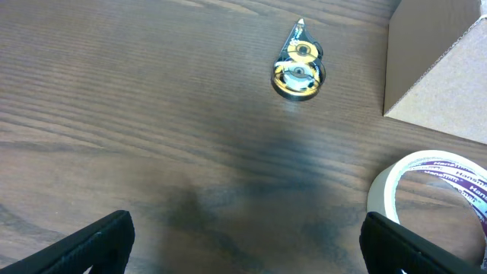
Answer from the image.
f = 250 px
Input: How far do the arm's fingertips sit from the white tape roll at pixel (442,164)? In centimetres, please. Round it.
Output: 16
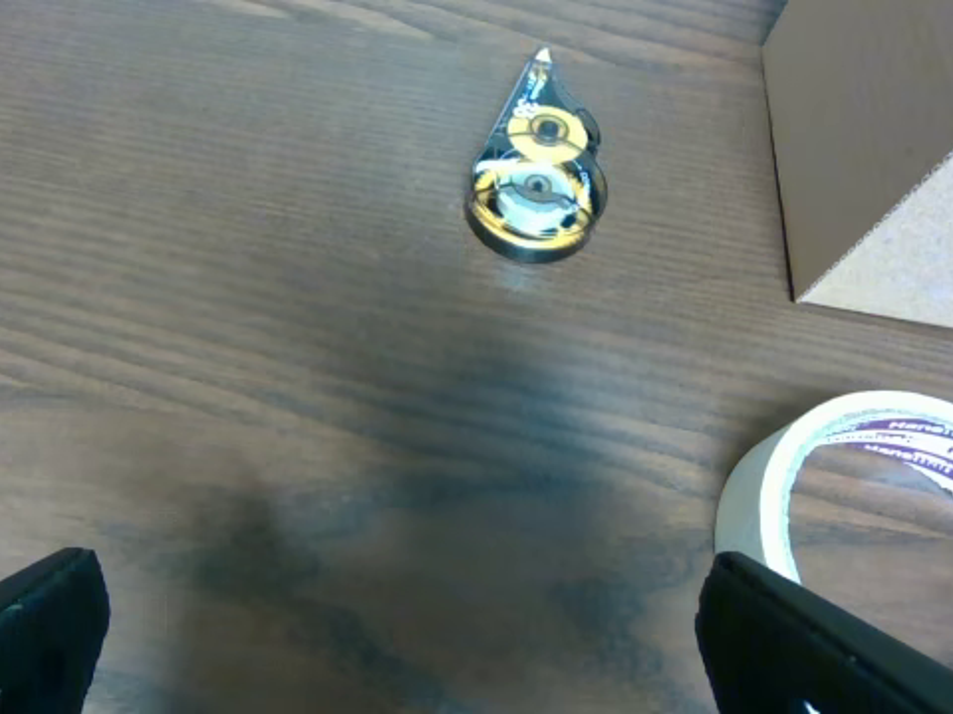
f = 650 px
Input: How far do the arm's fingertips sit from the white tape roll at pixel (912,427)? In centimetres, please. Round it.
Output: 16
